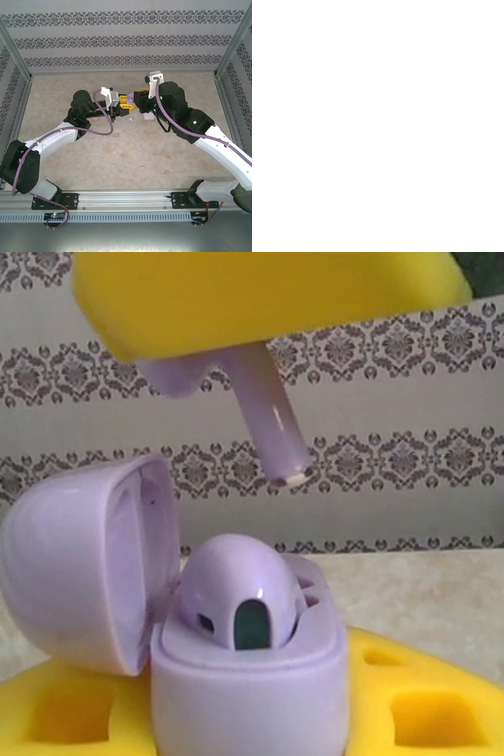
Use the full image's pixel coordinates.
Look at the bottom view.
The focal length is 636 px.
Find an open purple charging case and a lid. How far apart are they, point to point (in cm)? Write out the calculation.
Open purple charging case: at (252, 690), depth ≈ 5.5 cm
Lid: at (75, 560), depth ≈ 6.1 cm
Gap across the image ≈ 2.0 cm
Depth gap = 6.1 − 5.5 = 0.6 cm
Distance = √(gap across the image² + depth gap²) = √(2.0² + 0.6²) = 2.1 cm
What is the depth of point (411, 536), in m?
0.729
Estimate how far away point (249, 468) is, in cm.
72.9
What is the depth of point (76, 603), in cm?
6.1
